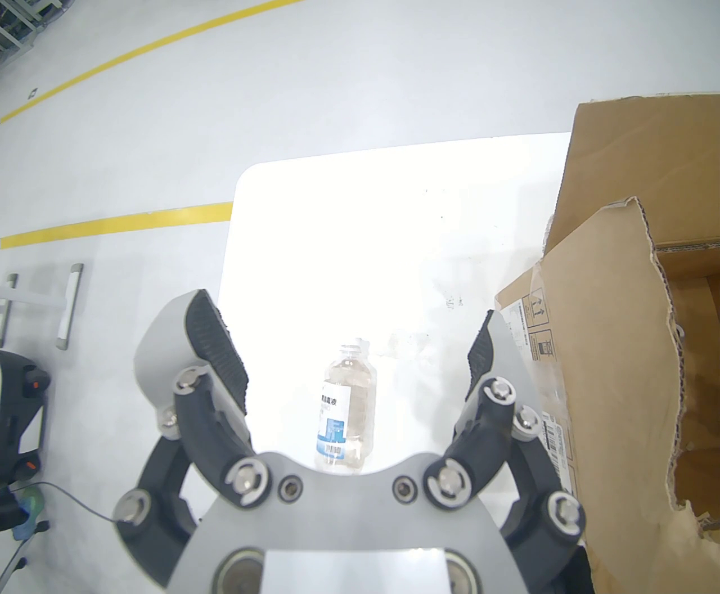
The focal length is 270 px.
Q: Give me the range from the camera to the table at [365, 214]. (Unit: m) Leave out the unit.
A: 0.462
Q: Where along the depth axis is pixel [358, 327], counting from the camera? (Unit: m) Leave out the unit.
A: 0.426
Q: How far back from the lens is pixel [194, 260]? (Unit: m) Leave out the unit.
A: 1.276
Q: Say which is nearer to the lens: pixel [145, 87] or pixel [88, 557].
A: pixel [88, 557]
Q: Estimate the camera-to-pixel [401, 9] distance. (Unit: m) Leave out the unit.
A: 1.315
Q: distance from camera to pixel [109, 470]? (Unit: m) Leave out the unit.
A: 1.143
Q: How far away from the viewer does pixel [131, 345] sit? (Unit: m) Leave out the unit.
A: 1.255
